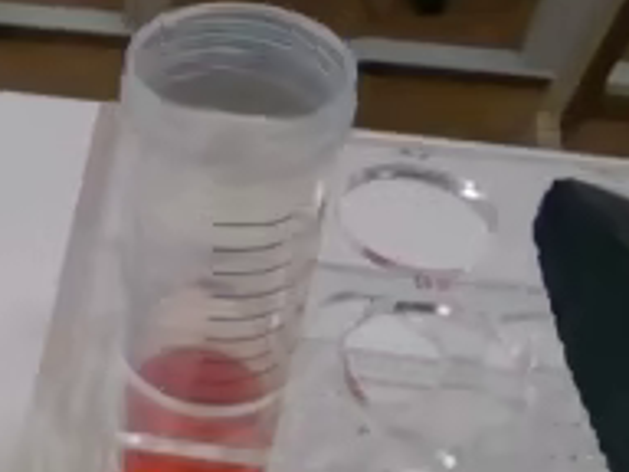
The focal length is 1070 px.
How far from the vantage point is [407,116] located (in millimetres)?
1624

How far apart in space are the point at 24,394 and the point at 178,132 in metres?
0.127

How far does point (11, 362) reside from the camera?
0.249m

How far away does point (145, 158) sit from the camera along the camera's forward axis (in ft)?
0.479

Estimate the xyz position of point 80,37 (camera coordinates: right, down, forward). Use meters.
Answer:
(-0.363, -0.310, 1.631)

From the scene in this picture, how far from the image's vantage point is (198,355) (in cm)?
16.6

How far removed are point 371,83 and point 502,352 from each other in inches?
58.99

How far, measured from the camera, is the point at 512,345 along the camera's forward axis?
0.194 metres

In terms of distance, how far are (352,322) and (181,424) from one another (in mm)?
36

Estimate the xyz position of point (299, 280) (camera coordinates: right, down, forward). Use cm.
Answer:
(-0.3, 0.7, 16.3)

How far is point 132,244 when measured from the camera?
0.159 meters

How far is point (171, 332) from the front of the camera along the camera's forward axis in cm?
16.4

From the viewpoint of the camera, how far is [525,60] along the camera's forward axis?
1689 mm

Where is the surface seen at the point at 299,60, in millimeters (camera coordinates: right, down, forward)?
(-3, -23, 146)

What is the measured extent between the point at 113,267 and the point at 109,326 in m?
0.011

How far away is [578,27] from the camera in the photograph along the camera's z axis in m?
1.649
